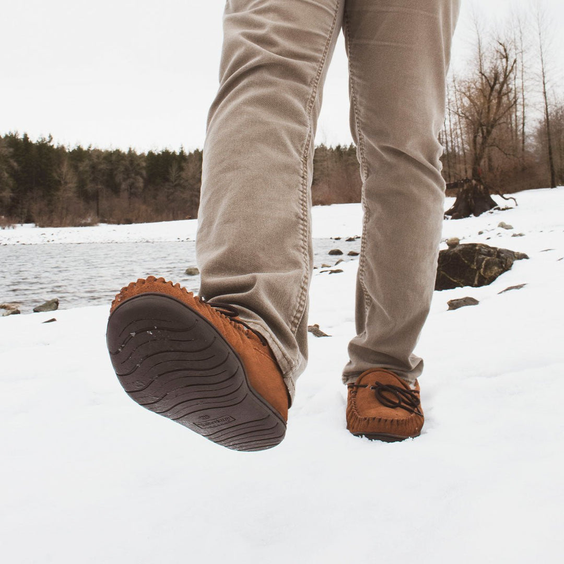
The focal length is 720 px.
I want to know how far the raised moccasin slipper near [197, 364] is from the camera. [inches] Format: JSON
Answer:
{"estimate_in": 35.0}
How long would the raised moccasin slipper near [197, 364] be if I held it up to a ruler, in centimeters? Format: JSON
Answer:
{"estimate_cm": 26.9}
